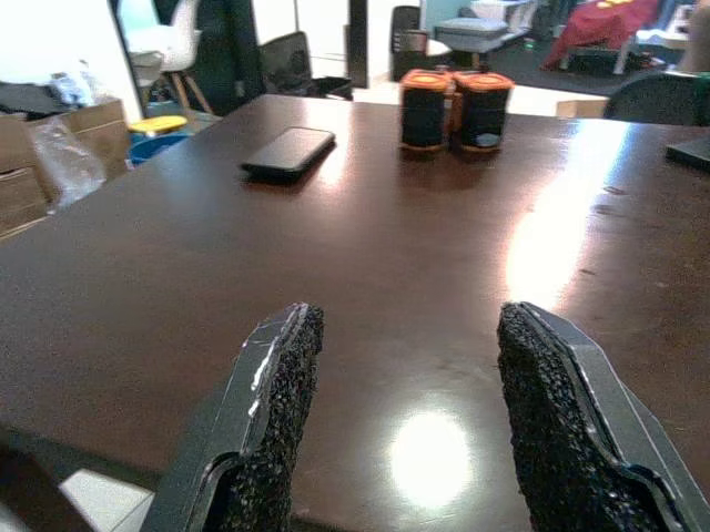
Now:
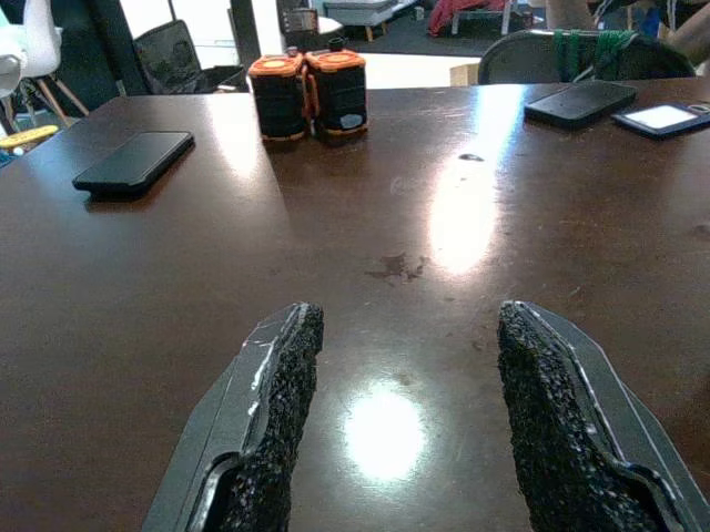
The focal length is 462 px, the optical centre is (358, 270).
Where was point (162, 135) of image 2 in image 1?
[309, 132]
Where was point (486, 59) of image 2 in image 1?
[616, 96]
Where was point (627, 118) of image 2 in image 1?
out of view
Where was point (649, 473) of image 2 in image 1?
on the gripper
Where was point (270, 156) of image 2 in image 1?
[403, 163]
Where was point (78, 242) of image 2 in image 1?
[243, 214]
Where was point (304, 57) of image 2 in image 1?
[452, 75]
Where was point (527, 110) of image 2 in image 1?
[670, 150]
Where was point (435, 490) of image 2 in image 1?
hidden
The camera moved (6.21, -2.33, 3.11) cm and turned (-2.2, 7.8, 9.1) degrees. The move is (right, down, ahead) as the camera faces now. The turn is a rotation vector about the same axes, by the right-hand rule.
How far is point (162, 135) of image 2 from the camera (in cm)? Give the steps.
In image 1: (309, 132)
Lens distortion: small
Corrected for the turn = (309, 132) rotated by (2.2, -7.8, -9.1) degrees = (220, 123)
Parallax in x = 220 - 162 = 58 px
Pixels from centre = 220 - 358 = -138 px
Depth = (focal length · move right - pixels from centre · move ahead) / parallax = (462 · 6.21 - (-138) · 3.11) / 58 = (2869.02 - (-429.18)) / 58 = 3298.2 / 58 = 56.9 cm
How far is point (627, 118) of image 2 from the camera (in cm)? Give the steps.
In image 1: out of view, so can't triangulate
Depth by eye ≈ 53.8 cm
